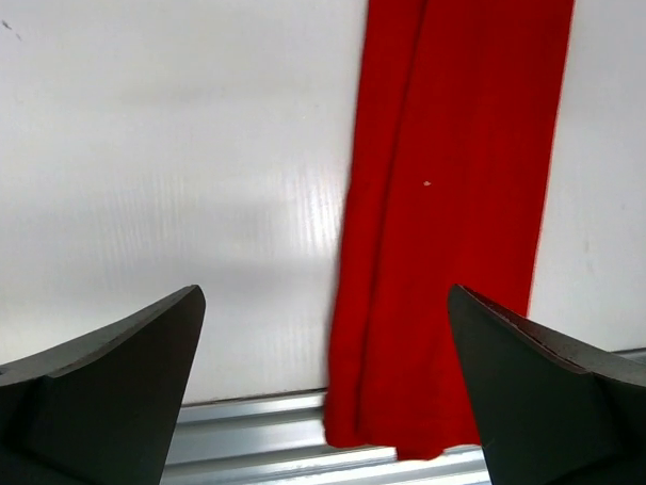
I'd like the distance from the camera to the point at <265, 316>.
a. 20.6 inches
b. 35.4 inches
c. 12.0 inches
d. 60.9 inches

c

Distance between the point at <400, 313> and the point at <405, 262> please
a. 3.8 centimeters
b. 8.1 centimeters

a

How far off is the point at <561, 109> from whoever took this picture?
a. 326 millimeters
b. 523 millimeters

a

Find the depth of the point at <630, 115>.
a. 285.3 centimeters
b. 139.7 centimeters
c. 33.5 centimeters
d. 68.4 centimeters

c

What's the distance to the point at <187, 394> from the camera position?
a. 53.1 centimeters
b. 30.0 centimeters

b

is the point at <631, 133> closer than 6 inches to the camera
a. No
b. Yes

a

